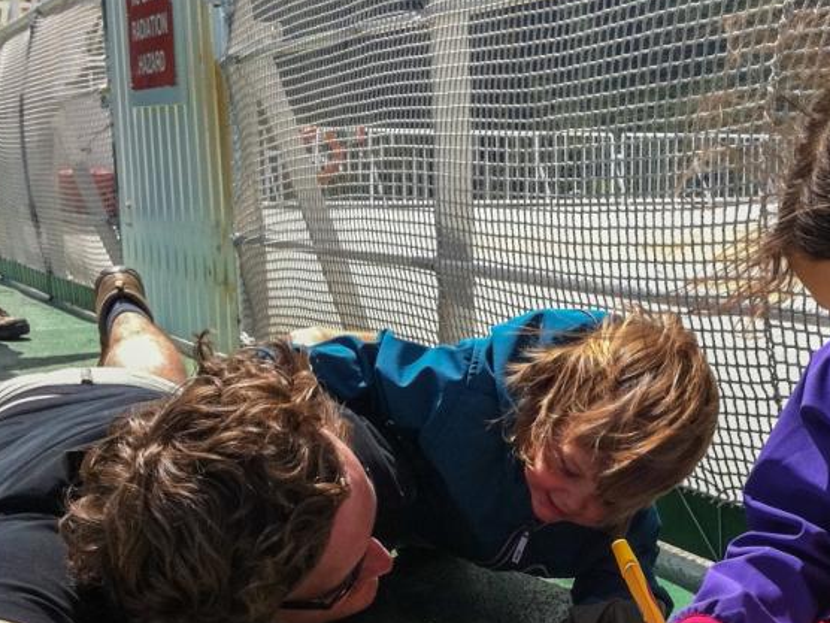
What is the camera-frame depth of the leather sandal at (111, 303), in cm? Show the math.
Edge pixels: (104, 270), (104, 349)
Physical size across the view ≈ 26.1 cm
Size in the image = 349 - 270 = 79 px
Focal length ≈ 1370 px
Depth = focal length * physical size / size in the image = 1370 * 26.1 / 79 = 452.6 cm
